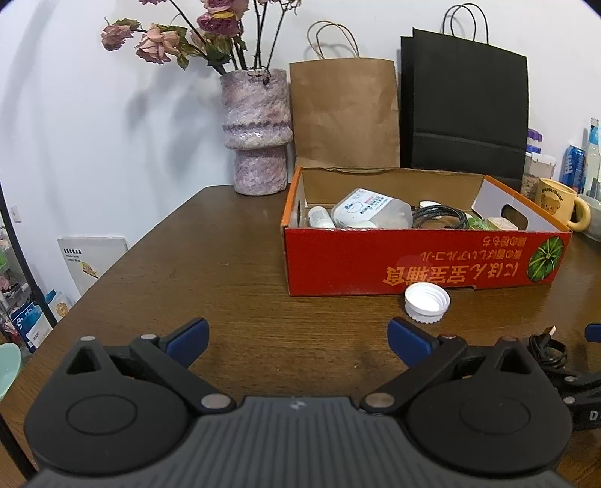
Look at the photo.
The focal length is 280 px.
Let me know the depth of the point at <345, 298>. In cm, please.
25.2
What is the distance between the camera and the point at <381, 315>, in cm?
23.0
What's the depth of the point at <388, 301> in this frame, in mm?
246
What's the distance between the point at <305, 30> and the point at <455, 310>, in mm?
572
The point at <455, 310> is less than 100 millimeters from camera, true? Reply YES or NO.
NO
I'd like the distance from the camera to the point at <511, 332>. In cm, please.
19.2
